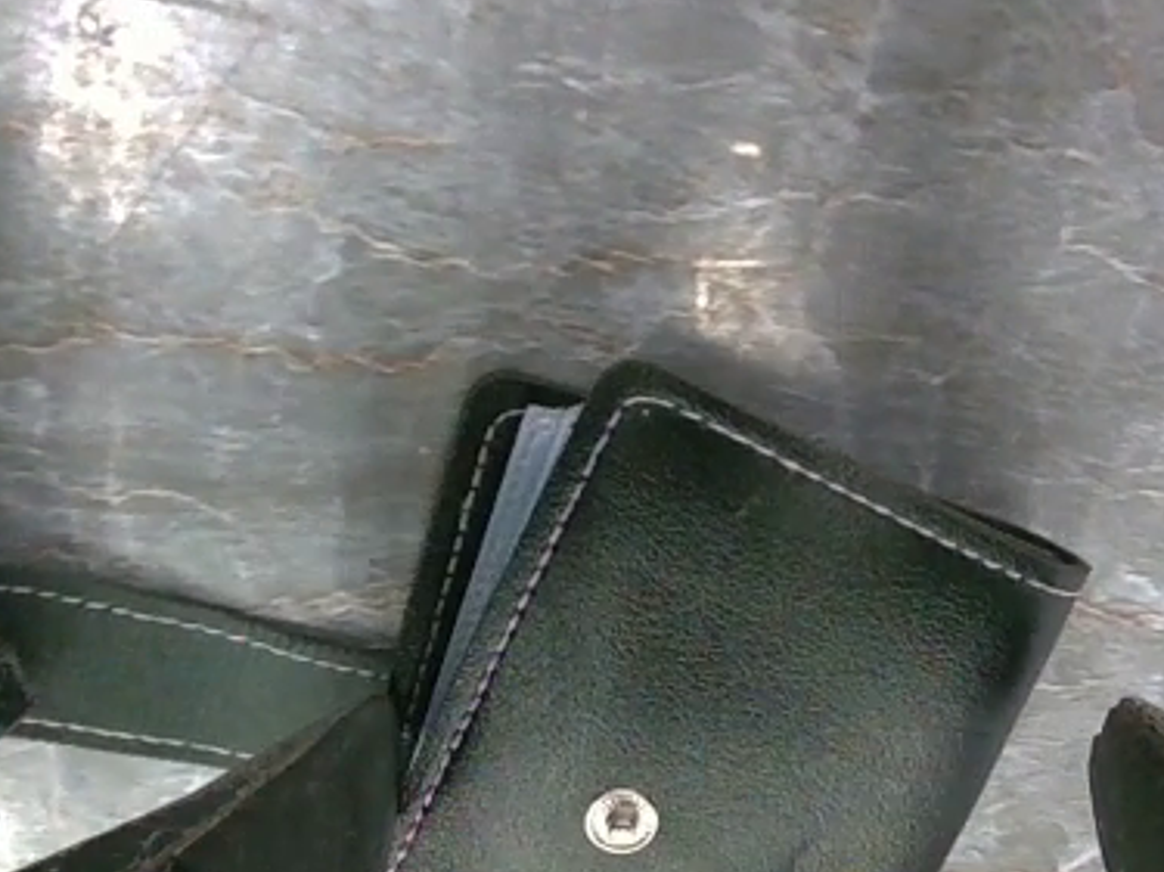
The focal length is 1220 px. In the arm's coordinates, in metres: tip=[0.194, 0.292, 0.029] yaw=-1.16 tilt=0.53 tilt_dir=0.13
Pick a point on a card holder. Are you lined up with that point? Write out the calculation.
Card holder: pixel (721, 668)
Where the gripper would land: (744, 731)
Offset right in the picture: about -0.003 m
Offset up in the picture: about 0.011 m
Picture right, in the arm's axes = (cos(yaw), sin(yaw)) = (cos(-1.16), sin(-1.16)) = (0.399, -0.917)
Picture up, in the arm's axes = (-sin(yaw), cos(yaw)) = (0.917, 0.399)
Move = offset right * picture right + offset up * picture up = -0.003 * (0.399, -0.917) + 0.011 * (0.917, 0.399) = (0.009, 0.007) m
Goal = tip + move = (0.194, 0.292) + (0.009, 0.007) = (0.203, 0.299) m
Length of the move = sqrt(0.009^2 + 0.007^2) = 0.011 m
Lined up (within 0.02 m)? 0.011 < 0.02, so yes
